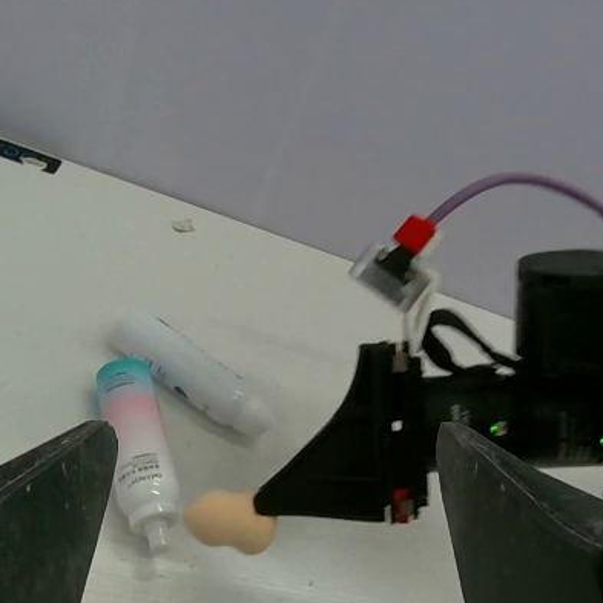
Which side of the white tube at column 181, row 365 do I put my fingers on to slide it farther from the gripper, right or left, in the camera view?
right
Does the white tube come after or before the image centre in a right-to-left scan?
after
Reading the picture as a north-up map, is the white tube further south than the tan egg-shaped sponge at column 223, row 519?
no
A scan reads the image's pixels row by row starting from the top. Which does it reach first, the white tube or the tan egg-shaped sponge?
the white tube
